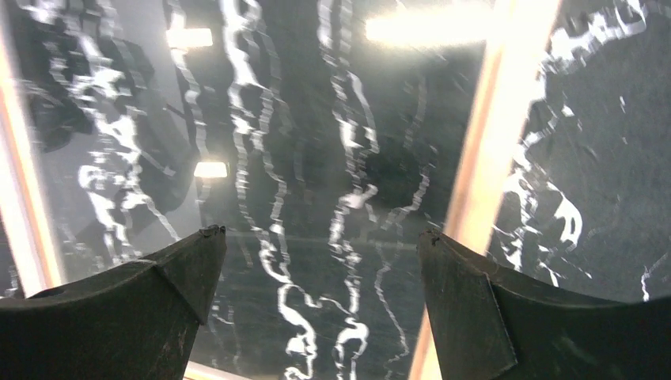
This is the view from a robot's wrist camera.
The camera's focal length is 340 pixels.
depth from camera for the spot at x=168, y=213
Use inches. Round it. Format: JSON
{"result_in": 10}
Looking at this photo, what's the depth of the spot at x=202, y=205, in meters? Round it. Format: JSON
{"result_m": 0.23}
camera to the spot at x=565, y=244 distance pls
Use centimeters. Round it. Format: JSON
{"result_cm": 19}
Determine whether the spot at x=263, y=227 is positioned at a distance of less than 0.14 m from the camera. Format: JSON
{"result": false}
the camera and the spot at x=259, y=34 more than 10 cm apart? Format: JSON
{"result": true}
